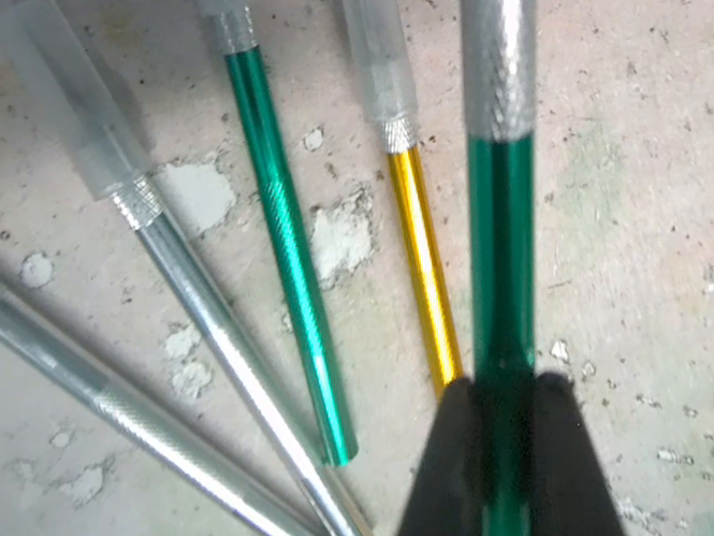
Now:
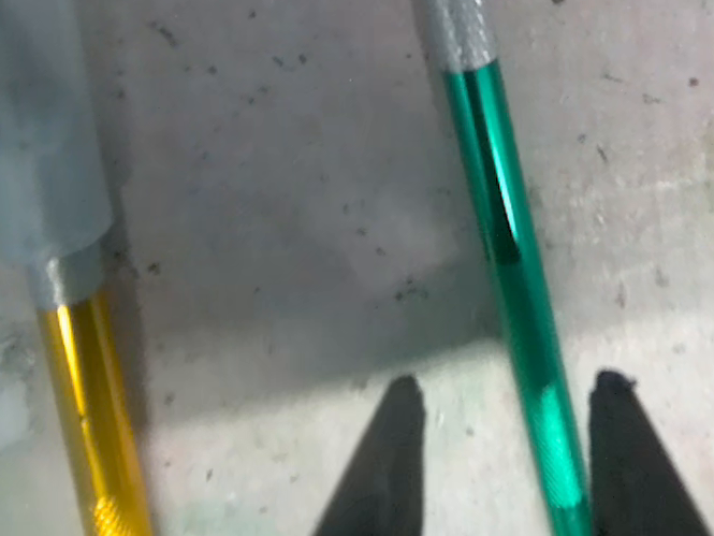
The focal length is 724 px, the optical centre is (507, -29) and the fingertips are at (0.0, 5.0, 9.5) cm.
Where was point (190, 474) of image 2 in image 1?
[460, 268]
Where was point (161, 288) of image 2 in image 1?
[437, 150]
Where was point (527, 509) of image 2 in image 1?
[655, 270]
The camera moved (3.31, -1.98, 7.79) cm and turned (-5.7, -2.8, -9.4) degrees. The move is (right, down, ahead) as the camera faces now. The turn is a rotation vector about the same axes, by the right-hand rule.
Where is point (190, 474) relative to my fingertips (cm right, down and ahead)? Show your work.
Same point in image 1: (460, 268)
Lens distortion: small
With the camera's turn undone = (460, 268) rotated by (5.7, 2.8, 9.4) degrees = (456, 178)
Shift in y = 178 - 474 = -296 px
Pixels from centre = 178 - (-29) = 207 px
Depth = (focal length * move down - pixels from centre * move ahead) / shift = (724 * (-1.98) - 207 * 7.79) / (-296) = (-1433.52 - 1612.53) / (-296) = -3046.05 / (-296) = 10.3 cm
Right of the camera ~ -4.5 cm
Down from the camera ~ 6.7 cm
Offset = (right, down, depth) - fingertips = (-4.5, 6.7, 10.3) - (0.0, 5.0, 9.5) = (-4.5, 1.7, 0.8) cm
Would the fingertips close on that exact spot? maybe
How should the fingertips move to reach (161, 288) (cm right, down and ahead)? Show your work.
Same point in image 1: (437, 150)
Lens distortion: small
With the camera's turn undone = (437, 150) rotated by (5.7, 2.8, 9.4) degrees = (452, 64)
Shift in x = 452 - 161 = 291 px
Pixels from centre = 452 - 507 = -55 px
Depth = (focal length * move right - pixels from centre * move ahead) / shift = (724 * 3.31 - (-55) * 7.79) / 291 = (2396.44 - (-428.45)) / 291 = 2824.89 / 291 = 9.7 cm
Right of the camera ~ -4.6 cm
Down from the camera ~ 4.0 cm
Offset = (right, down, depth) - fingertips = (-4.6, 4.0, 9.7) - (0.0, 5.0, 9.5) = (-4.6, -1.0, 0.2) cm
Would the fingertips close on that exact spot? maybe
